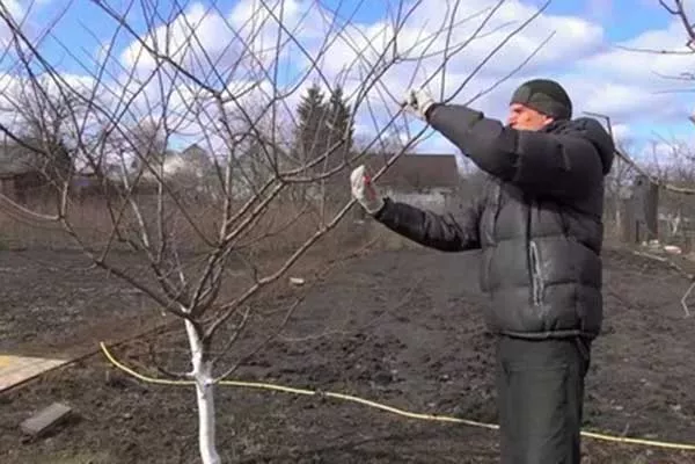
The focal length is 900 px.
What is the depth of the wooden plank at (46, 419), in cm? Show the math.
Edge pixels: (23, 433), (68, 404)
Actual size ~ 26.9 cm
Size in pixels = sqrt((68 - 23)**2 + (433 - 404)**2) = 54 px
Distance from the camera = focal length * actual size / size in pixels = 900 * 26.9 / 54 = 448.3 cm
